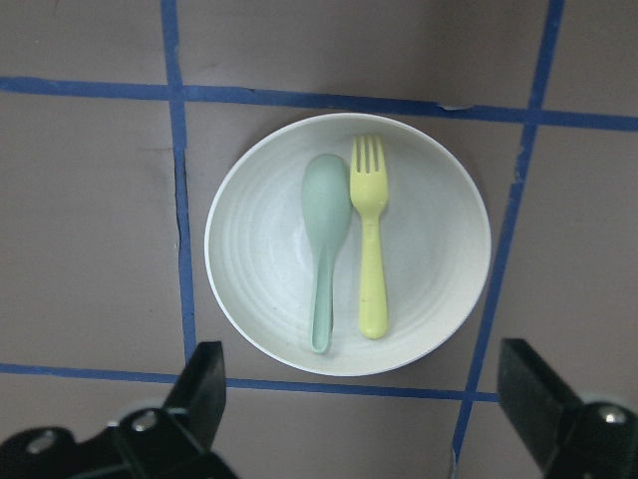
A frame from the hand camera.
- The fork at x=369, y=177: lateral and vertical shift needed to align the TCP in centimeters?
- The move is 1.3 centimetres right and 4.6 centimetres up.
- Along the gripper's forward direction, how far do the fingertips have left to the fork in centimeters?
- Something like 16.8 centimetres.
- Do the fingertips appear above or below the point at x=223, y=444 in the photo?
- In the photo, the fingertips are above the point at x=223, y=444.
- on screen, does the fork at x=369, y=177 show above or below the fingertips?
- In the camera image, the fork at x=369, y=177 is above the fingertips.
